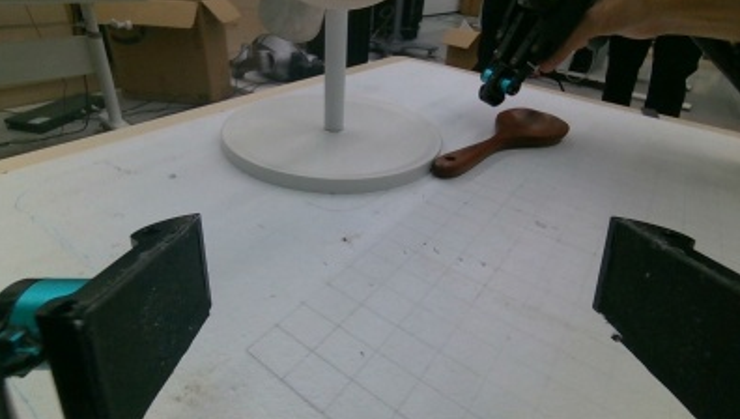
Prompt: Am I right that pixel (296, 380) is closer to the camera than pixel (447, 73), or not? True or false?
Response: True.

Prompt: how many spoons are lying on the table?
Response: There is one spoon lying on the table.

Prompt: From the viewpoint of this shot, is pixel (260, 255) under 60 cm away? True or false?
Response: True.

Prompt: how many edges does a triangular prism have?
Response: Nine edges

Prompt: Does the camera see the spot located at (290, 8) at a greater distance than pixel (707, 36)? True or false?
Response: False.

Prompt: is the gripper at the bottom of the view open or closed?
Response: It's open

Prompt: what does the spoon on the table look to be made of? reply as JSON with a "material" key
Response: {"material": "wood"}

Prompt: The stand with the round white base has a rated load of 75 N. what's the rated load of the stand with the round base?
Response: The stand's rated load is 75 N.

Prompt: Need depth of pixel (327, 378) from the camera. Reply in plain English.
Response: Depth: 18.0 cm.

